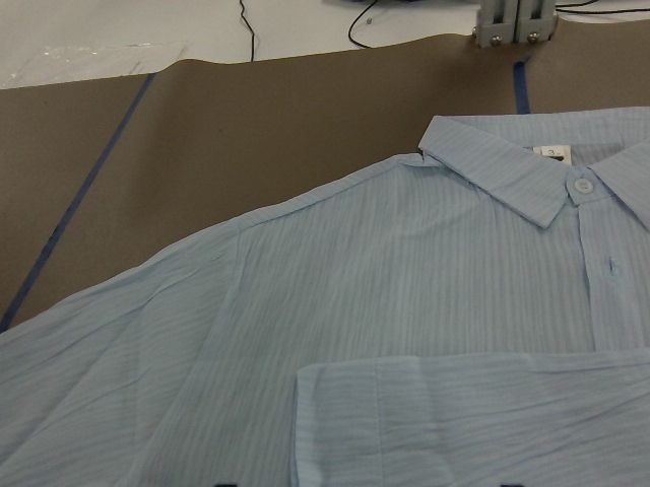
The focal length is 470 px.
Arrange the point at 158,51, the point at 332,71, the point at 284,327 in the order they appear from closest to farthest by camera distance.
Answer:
the point at 284,327 < the point at 332,71 < the point at 158,51

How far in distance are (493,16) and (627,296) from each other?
0.27 meters

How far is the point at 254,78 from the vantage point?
49.2cm

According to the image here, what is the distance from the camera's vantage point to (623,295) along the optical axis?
28.3 cm

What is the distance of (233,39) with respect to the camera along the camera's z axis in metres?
0.75

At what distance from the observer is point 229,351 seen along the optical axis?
1.032 ft

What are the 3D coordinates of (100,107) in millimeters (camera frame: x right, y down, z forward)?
(-251, -150, 520)

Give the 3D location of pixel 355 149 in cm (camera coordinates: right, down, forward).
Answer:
(2.5, -7.9, 40.1)

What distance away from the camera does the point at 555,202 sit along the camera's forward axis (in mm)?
330

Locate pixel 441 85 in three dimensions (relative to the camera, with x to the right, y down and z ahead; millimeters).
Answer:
(104, -142, 425)

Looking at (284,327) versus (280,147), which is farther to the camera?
(280,147)

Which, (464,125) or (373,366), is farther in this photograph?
(464,125)

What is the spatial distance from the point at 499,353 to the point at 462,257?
71mm

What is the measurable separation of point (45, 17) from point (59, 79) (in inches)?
10.78

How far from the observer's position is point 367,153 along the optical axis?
1.296 feet

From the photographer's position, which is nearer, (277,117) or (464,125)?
(464,125)

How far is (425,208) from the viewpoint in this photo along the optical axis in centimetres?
35.0

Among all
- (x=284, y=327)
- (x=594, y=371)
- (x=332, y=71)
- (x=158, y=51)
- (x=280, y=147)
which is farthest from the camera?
(x=158, y=51)

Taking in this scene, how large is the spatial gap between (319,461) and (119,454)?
127 millimetres

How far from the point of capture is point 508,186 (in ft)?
1.14

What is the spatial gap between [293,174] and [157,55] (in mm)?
506

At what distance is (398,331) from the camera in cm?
29.9

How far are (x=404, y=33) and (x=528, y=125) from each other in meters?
0.35
